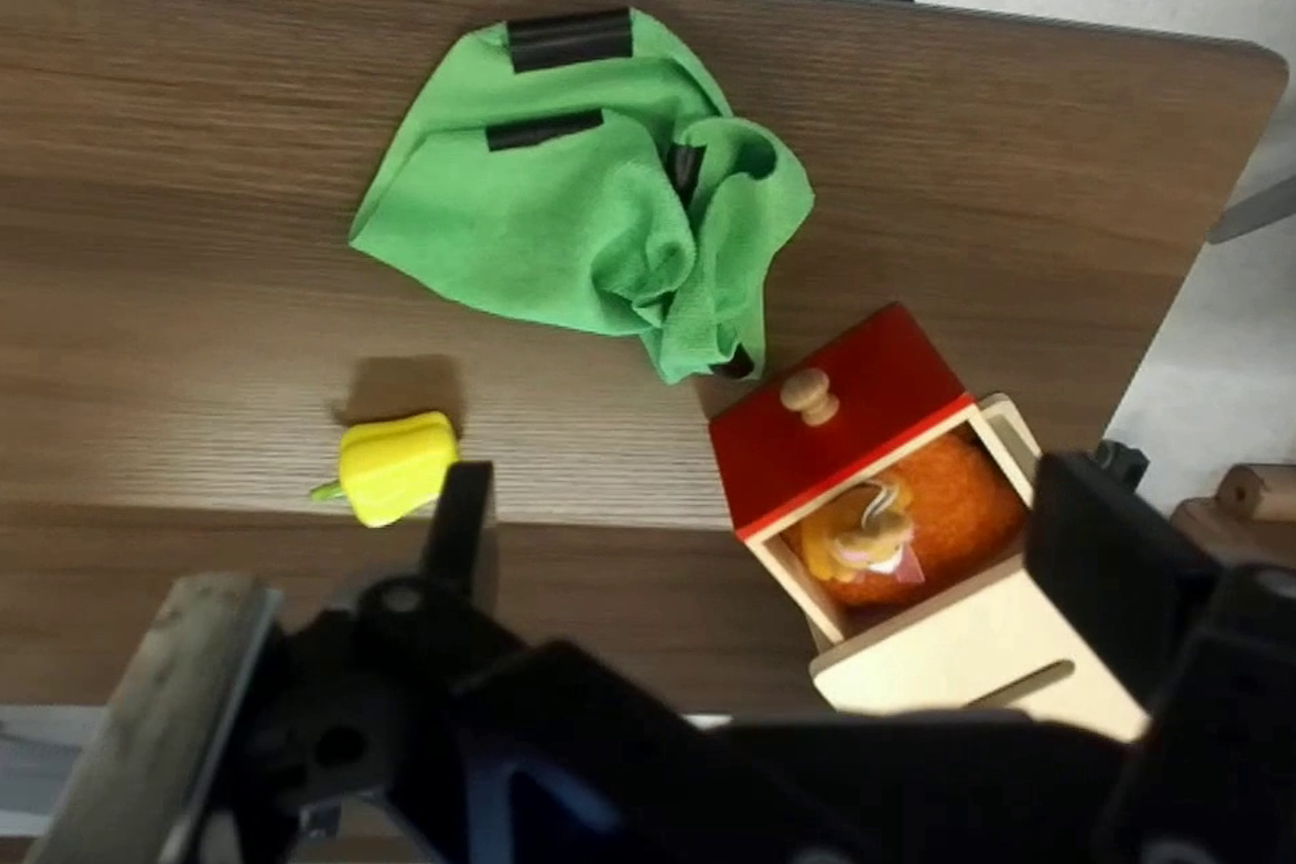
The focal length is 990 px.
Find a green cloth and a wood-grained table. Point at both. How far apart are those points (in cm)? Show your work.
Green cloth: pixel (547, 222), depth ≈ 43.1 cm
Wood-grained table: pixel (73, 235), depth ≈ 44.0 cm
Gap across the image ≈ 21.1 cm
Depth gap = 44.0 - 43.1 = 0.9 cm
Total distance = √(gap across the image² + depth gap²) = √(21.1² + 0.9²) = 21.1 cm
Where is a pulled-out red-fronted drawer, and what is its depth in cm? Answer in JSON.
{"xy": [872, 390], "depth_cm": 45.1}
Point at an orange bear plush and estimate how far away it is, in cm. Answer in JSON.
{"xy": [952, 506], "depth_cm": 46.4}
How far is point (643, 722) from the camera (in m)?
0.086
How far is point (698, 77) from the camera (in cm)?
40.2
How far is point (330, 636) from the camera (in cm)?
11.4
